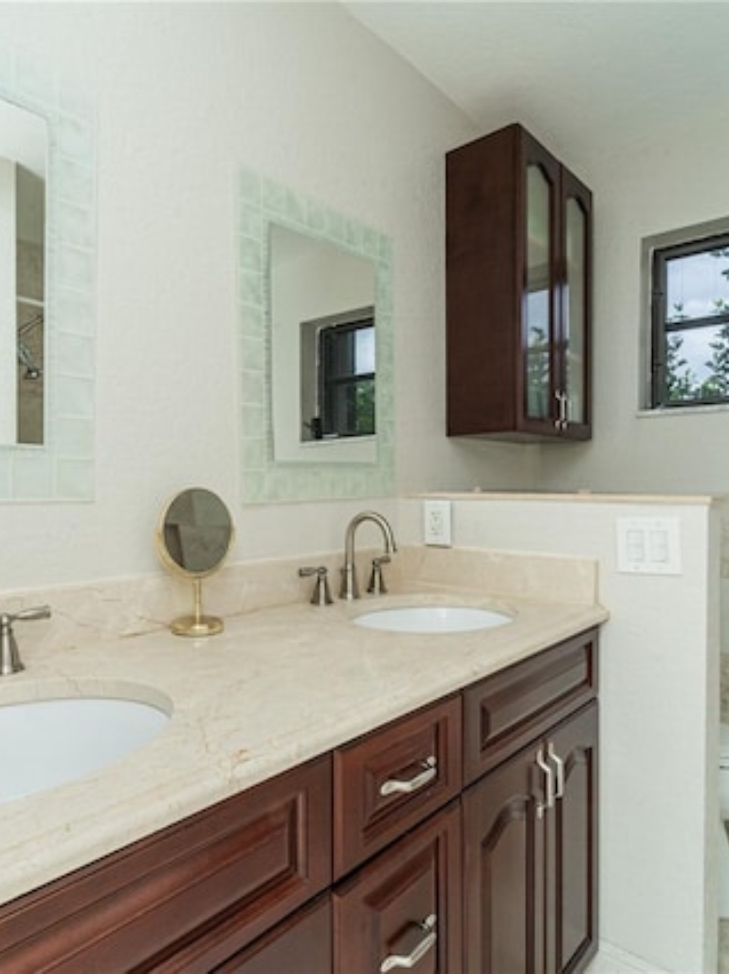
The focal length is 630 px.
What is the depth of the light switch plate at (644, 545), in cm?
140.2
